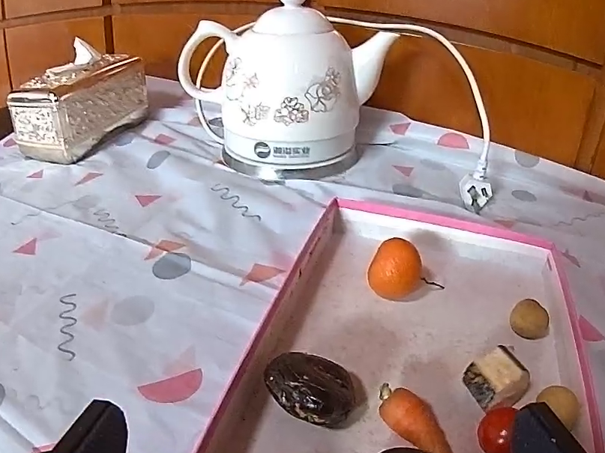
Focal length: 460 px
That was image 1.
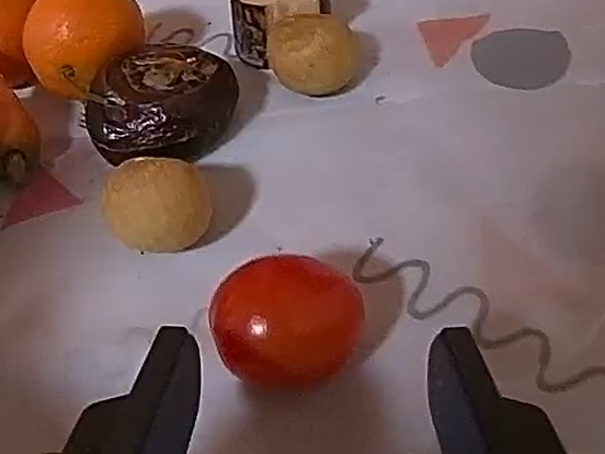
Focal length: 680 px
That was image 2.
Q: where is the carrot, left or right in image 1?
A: right
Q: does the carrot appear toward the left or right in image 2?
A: left
